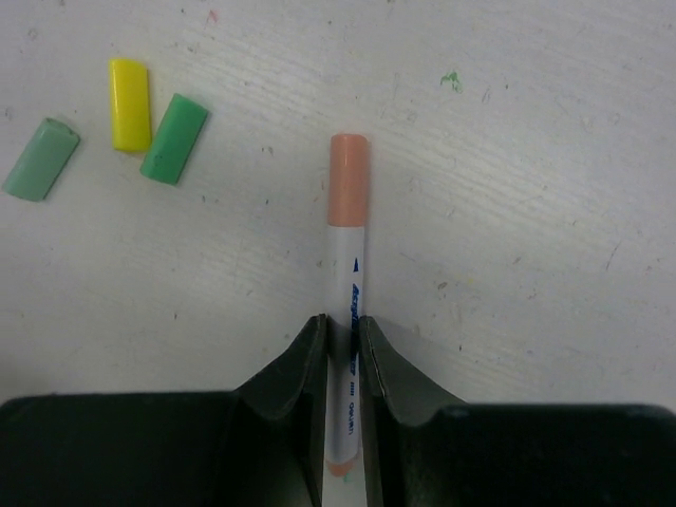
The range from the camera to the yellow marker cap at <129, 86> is six inches.
